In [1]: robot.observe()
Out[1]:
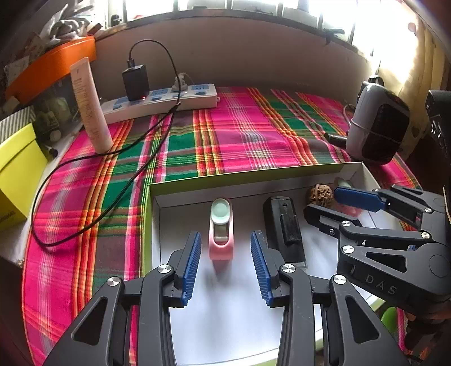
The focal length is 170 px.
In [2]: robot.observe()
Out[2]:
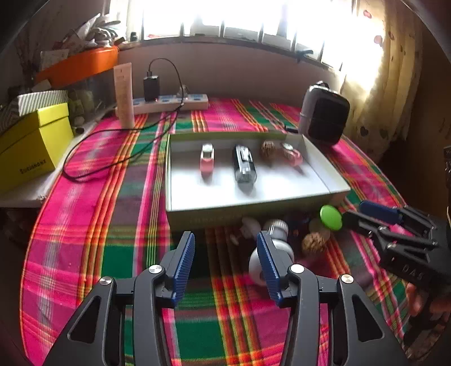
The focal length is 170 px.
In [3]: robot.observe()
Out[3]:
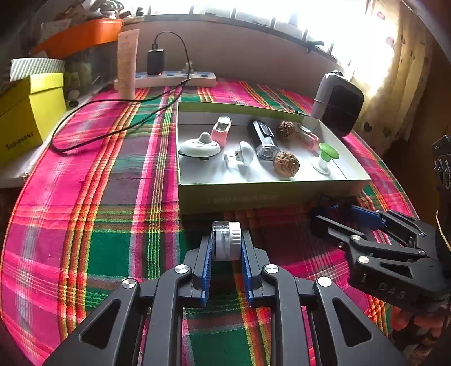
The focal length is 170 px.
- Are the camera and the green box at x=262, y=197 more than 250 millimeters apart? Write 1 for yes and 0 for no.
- 0
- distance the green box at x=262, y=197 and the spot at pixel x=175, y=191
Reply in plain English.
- That's roughly 75 millimeters.
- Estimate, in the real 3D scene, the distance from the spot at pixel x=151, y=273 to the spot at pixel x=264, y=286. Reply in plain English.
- Estimated: 78 millimeters.
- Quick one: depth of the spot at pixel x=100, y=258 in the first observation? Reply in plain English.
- The camera is 123 millimeters from the spot at pixel x=100, y=258 in the first observation.
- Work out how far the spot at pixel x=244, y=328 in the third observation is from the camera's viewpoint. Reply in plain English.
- 89 millimeters or so.
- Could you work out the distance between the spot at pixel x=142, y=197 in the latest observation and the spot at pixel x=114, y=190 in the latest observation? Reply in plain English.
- Around 31 millimeters, point to point.
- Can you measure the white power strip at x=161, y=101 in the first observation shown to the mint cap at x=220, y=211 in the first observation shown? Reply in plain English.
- Just about 241 millimeters.
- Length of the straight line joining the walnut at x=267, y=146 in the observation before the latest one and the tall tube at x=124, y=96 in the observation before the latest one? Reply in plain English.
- My estimate is 293 millimeters.
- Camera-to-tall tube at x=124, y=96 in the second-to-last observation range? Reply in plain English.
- It's 265 millimeters away.
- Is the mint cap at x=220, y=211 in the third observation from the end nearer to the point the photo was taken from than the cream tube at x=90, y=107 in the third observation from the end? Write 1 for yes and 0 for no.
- 1
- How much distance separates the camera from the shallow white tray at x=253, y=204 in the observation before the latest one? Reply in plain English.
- About 165 millimeters from the camera.
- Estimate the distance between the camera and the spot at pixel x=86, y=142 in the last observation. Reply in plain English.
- Close to 163 millimeters.
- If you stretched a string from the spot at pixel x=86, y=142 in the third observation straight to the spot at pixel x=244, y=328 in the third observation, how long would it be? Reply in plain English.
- ~255 millimeters
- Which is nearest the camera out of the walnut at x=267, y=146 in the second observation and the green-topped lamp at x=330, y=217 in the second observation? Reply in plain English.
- Closer: the green-topped lamp
